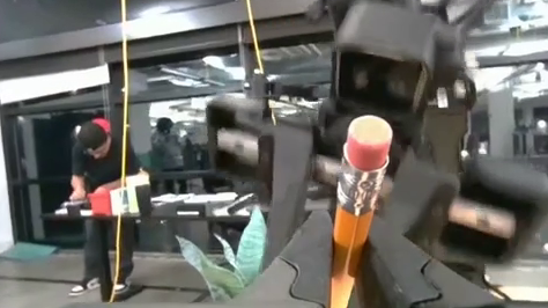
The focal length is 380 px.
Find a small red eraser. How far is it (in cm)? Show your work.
Pixel: (370, 130)
Edge pixels: (363, 170), (373, 116)
Size in pixels = sqrt((373 - 363)**2 + (170 - 116)**2) = 55 px
Real size ~ 1.0 cm
Depth = focal length * real size / size in pixels = 380 * 1.0 / 55 = 6.9 cm
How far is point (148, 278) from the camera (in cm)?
324.3
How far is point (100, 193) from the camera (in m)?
2.259
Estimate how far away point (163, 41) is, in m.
3.445
